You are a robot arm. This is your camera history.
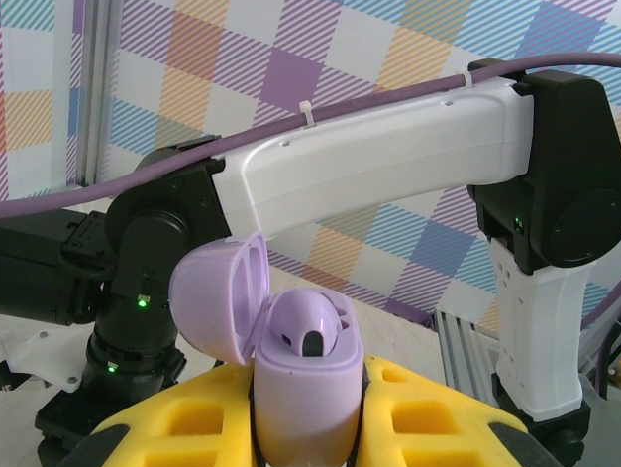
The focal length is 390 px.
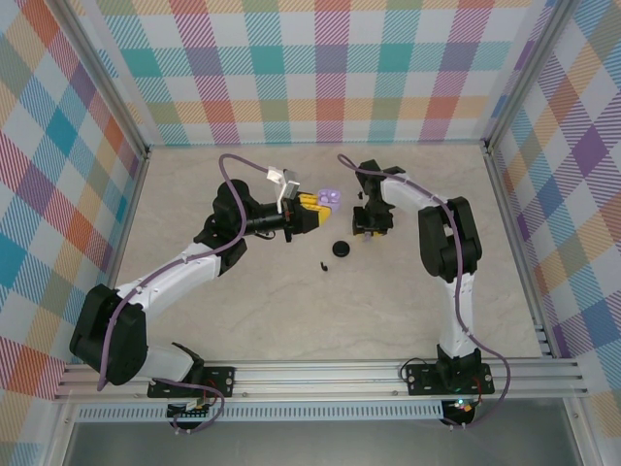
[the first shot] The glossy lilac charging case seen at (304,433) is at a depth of 6.4 centimeters.
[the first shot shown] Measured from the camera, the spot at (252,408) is 7.1 centimeters away.
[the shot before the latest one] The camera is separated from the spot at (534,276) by 27.8 centimeters.
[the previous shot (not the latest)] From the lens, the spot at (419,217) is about 69.3 centimeters away.
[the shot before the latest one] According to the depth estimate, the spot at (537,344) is 32.3 centimeters from the camera.
